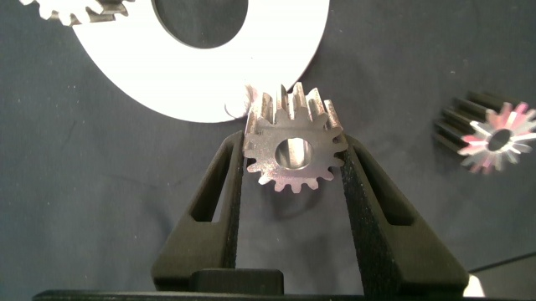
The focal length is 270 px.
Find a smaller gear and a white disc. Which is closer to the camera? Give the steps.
Smaller gear: at (267, 157), depth ≈ 10.9 cm
White disc: at (209, 79), depth ≈ 15.9 cm
Compare the depths: 10.9 < 15.9
Closer: smaller gear
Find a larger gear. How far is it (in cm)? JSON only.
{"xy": [492, 136], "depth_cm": 16.7}
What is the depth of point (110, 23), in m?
0.142
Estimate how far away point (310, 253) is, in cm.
24.4
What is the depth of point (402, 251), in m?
0.069
